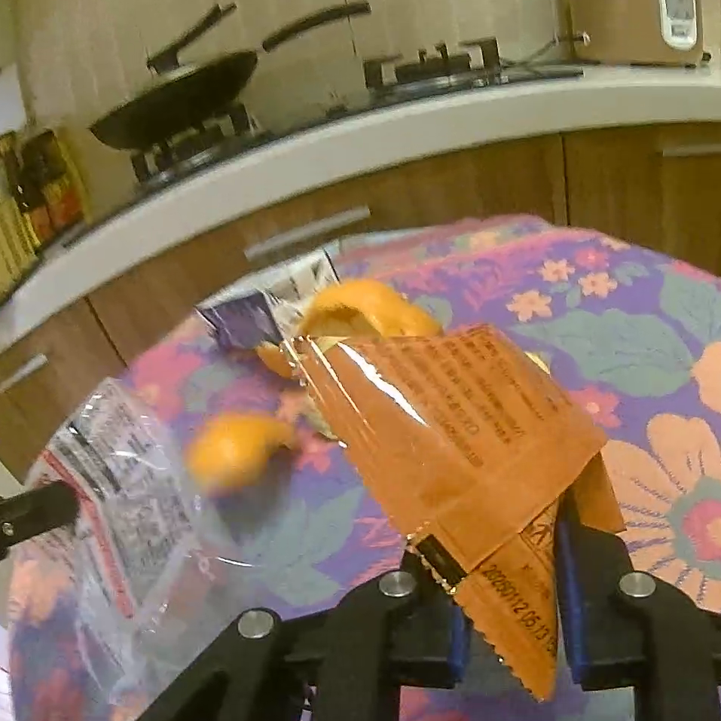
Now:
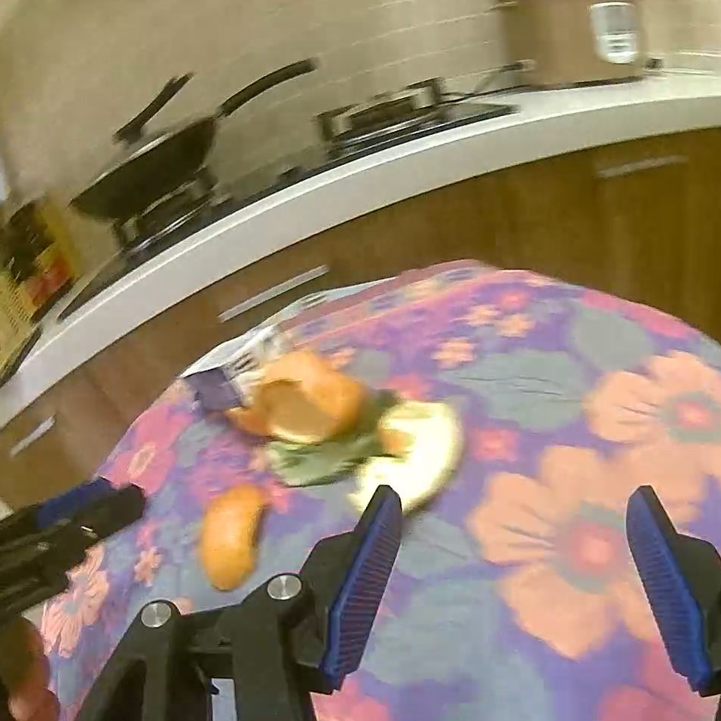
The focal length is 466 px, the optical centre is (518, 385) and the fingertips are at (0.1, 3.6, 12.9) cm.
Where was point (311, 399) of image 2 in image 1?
[374, 332]
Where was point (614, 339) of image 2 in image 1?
[709, 310]
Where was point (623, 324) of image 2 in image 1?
[716, 296]
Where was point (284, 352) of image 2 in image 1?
[332, 286]
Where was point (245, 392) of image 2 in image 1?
[284, 324]
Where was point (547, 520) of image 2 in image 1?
[659, 495]
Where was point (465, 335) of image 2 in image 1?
[539, 290]
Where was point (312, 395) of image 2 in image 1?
[376, 328]
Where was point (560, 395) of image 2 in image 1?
[660, 361]
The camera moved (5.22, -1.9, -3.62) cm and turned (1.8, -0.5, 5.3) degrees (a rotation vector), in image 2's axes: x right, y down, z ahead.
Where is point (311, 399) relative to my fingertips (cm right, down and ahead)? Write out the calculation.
Match in image 1: (374, 332)
Lens distortion: too large to triangulate
Depth by eye ≈ 24.8 cm
Right of the camera ≈ -11.9 cm
Down from the camera ≈ 0.8 cm
Offset = (right, down, depth) − fingertips = (-11.9, 0.8, 24.8) − (0.1, 3.6, 12.9) = (-12.0, -2.8, 11.9) cm
Between the fingers? no
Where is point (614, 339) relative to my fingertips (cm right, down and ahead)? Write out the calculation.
Match in image 1: (709, 310)
Lens distortion: too large to triangulate
Depth by eye ≈ 30.8 cm
Right of the camera = (x − centre x) × depth ÷ focal length = (614 − 518) × 30.8 ÷ 466 = 6.3 cm
Down from the camera = (y − centre y) × depth ÷ focal length = (339 − 385) × 30.8 ÷ 466 = -3.0 cm
Offset = (right, down, depth) − fingertips = (6.3, -3.0, 30.8) − (0.1, 3.6, 12.9) = (6.2, -6.6, 17.9) cm
Between the fingers? no
